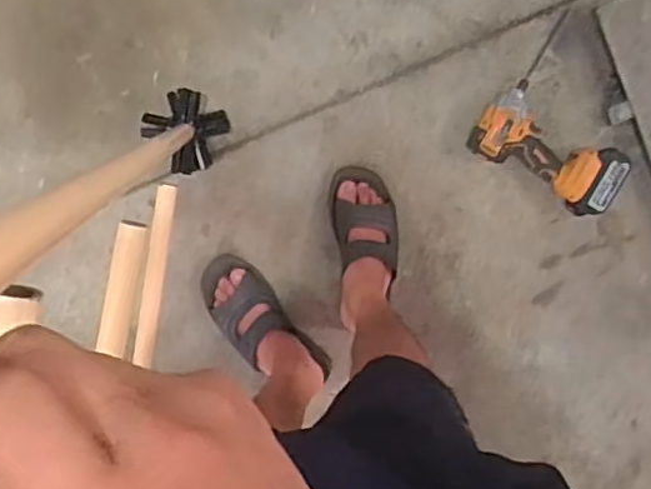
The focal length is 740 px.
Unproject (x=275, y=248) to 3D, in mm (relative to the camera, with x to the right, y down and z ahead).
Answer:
(-87, 7, 1294)

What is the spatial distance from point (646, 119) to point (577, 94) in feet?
0.447

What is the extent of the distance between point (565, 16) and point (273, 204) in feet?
2.108

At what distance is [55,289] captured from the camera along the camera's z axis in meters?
1.257

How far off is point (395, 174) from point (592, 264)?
41.7 centimetres

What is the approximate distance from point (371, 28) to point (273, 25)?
0.171 metres

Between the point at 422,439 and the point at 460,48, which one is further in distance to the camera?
the point at 460,48

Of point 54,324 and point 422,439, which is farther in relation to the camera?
point 54,324

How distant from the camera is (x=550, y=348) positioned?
1.349 meters

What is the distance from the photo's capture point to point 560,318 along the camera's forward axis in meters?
1.352

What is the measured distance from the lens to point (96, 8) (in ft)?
4.110

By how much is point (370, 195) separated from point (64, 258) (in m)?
0.526

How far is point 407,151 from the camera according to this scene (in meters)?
1.300

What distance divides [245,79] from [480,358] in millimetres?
654

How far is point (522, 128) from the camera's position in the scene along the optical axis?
1.280m

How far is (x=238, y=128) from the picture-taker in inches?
50.27

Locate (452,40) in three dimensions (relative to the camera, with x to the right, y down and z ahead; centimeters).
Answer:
(22.9, -36.5, 131.7)

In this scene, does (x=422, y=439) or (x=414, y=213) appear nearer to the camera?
(x=422, y=439)

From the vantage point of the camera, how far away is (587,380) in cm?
135.8

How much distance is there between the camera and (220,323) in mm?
1267

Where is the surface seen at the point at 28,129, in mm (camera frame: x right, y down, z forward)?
(-489, -189, 1242)
